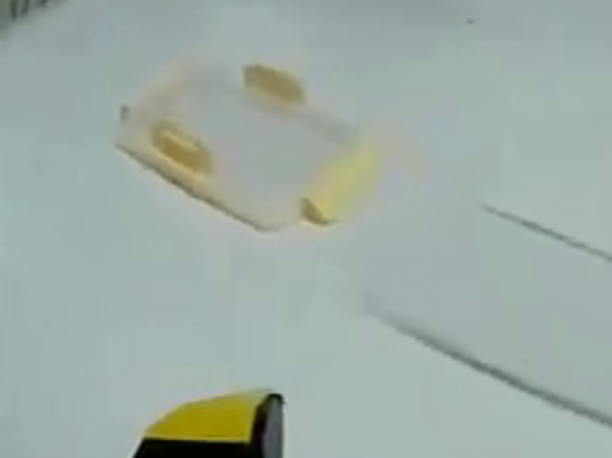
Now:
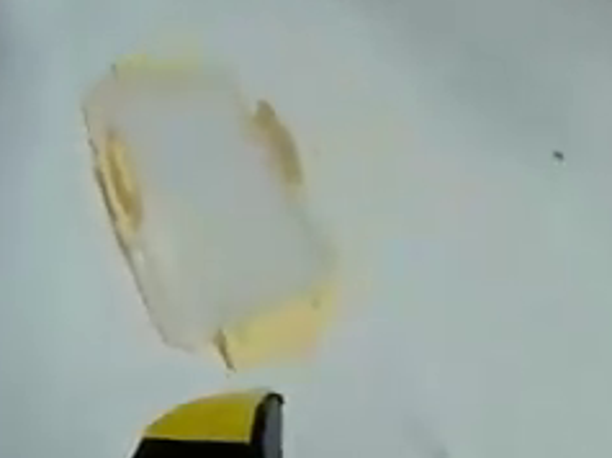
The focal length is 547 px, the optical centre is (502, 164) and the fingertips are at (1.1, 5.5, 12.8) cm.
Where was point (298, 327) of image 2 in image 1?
[358, 178]
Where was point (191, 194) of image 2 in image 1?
[230, 144]
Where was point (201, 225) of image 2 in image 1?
[249, 156]
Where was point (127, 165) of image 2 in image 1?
[182, 137]
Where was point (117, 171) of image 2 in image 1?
[174, 147]
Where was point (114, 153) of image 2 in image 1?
[167, 137]
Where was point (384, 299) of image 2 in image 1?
[404, 143]
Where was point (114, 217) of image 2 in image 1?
[184, 180]
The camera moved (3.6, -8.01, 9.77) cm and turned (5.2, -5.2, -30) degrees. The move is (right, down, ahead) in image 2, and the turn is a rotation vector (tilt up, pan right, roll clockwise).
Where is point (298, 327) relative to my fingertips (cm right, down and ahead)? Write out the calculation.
In image 1: (358, 178)
Lens distortion: too large to triangulate
Depth: about 24.6 cm
Right of the camera: about -10.0 cm
Down from the camera: about 8.0 cm
Offset = (right, down, depth) - fingertips = (-10.0, 8.0, 24.6) - (1.1, 5.5, 12.8) = (-11.1, 2.5, 11.8) cm
Between the fingers? no
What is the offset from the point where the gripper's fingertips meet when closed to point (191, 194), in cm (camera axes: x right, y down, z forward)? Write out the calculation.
In image 1: (230, 144)
Lens distortion: too large to triangulate
Depth: about 25.9 cm
Right of the camera: about -16.7 cm
Down from the camera: about 1.6 cm
Offset = (right, down, depth) - fingertips = (-16.7, 1.6, 25.9) - (1.1, 5.5, 12.8) = (-17.8, -3.9, 13.1) cm
Between the fingers? no
